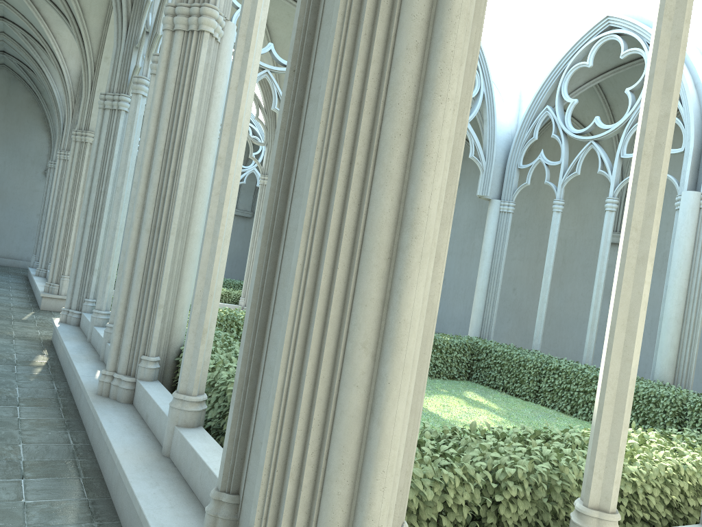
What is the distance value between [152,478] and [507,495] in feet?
7.13

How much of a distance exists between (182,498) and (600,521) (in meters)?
2.35

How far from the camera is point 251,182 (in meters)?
28.7

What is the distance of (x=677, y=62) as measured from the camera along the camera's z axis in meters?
3.27

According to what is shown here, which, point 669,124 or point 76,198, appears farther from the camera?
point 76,198

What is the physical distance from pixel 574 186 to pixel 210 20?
14324 mm

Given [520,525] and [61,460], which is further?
[61,460]

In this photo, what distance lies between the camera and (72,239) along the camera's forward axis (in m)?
13.6

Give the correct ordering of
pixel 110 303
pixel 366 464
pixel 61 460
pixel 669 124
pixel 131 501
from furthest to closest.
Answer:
pixel 110 303
pixel 61 460
pixel 131 501
pixel 669 124
pixel 366 464

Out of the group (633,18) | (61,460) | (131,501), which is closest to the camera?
(131,501)

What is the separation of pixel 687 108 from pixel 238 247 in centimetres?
2173

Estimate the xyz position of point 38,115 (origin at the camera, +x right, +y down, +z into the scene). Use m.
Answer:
(-12.57, -5.95, 24.48)

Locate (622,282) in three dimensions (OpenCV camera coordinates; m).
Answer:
(1.46, 0.10, 3.27)

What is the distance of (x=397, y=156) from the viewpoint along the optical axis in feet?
7.41

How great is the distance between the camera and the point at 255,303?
2.67 m

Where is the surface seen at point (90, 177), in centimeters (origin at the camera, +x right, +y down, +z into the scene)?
(-415, -137, 969)

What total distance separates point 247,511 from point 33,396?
496cm

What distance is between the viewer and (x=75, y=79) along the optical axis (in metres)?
17.5

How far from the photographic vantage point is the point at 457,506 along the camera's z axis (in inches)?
133

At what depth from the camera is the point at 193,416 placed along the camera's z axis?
427 centimetres

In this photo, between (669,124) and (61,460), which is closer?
(669,124)

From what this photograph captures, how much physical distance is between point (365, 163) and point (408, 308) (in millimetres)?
572

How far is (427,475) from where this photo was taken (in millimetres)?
3216
